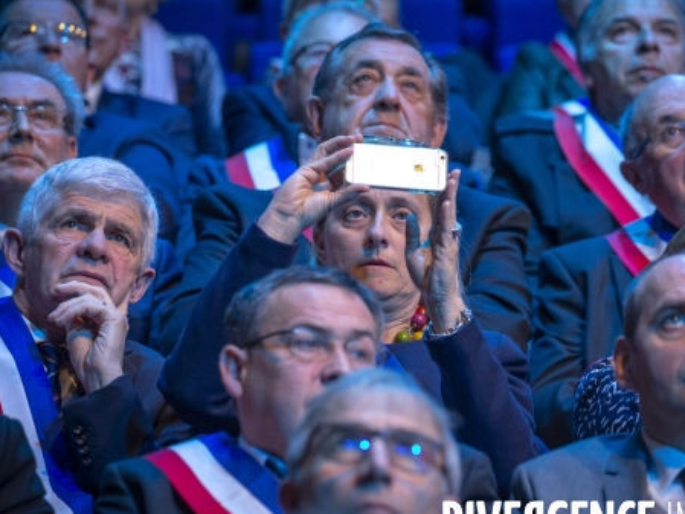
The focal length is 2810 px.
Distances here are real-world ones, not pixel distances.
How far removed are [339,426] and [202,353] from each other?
124 cm

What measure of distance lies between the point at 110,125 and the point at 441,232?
292 centimetres

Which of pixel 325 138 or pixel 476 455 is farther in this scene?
pixel 325 138

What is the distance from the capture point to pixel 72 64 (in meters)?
8.24

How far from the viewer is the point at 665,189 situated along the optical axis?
6.82 meters

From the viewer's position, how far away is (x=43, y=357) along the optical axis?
531 cm

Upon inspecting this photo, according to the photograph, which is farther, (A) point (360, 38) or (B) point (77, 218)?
(A) point (360, 38)

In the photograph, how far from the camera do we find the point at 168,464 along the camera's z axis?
4404 millimetres

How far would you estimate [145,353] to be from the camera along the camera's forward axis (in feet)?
18.0

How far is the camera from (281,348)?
4.39 metres

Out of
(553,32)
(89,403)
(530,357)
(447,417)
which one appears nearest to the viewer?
(447,417)

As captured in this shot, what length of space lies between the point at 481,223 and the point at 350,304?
2.14 m

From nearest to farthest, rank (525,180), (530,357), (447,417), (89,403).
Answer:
(447,417), (89,403), (530,357), (525,180)

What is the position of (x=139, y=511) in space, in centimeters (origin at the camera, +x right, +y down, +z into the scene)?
(-31, 39, 432)

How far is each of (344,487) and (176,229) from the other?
3812 millimetres

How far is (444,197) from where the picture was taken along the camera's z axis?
16.8 ft

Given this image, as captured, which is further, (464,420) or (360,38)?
(360,38)

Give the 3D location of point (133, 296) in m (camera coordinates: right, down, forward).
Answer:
(-0.42, 0.08, 5.61)

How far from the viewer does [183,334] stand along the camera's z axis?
499 centimetres

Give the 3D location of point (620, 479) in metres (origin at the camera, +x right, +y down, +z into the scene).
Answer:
(0.44, 0.36, 4.47)

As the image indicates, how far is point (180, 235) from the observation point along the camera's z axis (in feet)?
24.0

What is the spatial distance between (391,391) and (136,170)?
150 inches

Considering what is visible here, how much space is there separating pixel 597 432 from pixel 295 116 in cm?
304
